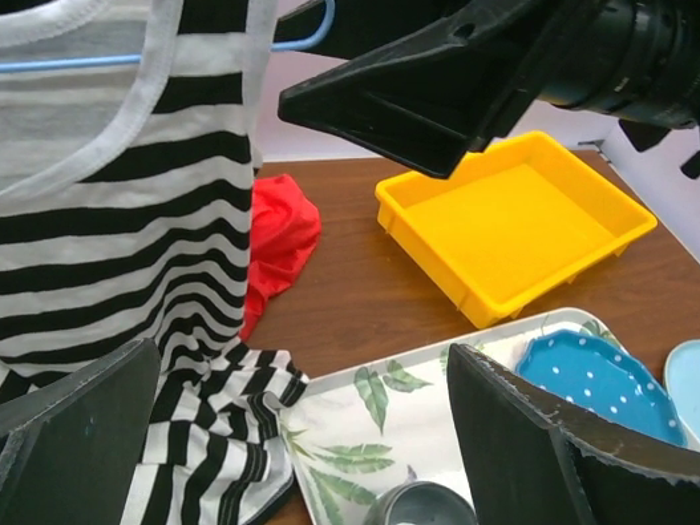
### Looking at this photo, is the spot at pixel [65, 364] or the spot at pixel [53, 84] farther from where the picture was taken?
spot at pixel [65, 364]

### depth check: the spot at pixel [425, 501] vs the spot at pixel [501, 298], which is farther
spot at pixel [501, 298]

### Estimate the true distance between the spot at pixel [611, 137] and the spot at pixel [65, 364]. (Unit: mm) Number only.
1058

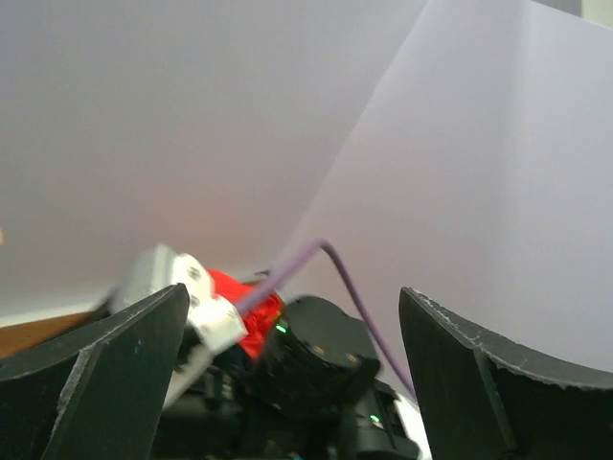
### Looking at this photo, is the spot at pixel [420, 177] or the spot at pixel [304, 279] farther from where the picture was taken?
spot at pixel [304, 279]

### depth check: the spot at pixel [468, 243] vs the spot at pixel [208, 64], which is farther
spot at pixel [468, 243]

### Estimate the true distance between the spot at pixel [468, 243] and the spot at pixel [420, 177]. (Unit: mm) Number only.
192

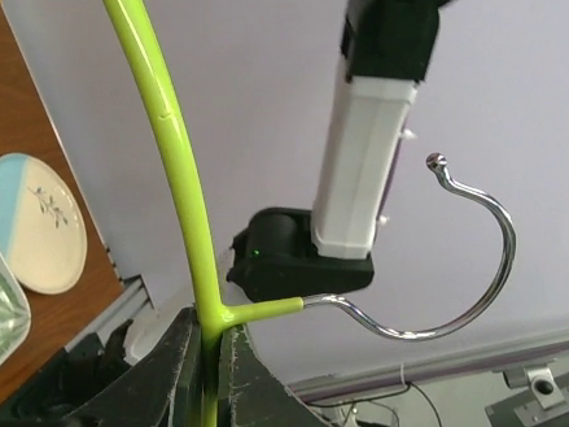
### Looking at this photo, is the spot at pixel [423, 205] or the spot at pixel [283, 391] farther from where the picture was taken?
spot at pixel [423, 205]

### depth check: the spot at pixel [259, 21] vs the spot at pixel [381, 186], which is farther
spot at pixel [259, 21]

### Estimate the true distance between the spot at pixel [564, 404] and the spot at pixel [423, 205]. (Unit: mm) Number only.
395

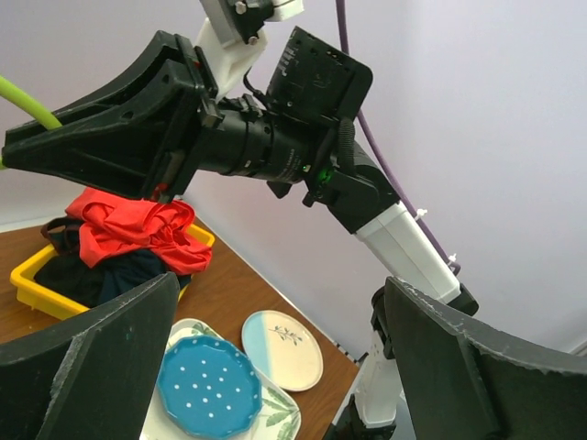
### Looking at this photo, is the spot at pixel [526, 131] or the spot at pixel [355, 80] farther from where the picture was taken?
spot at pixel [526, 131]

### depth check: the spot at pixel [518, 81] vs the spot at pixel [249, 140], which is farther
spot at pixel [518, 81]

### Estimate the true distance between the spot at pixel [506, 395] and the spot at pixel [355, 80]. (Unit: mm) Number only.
253

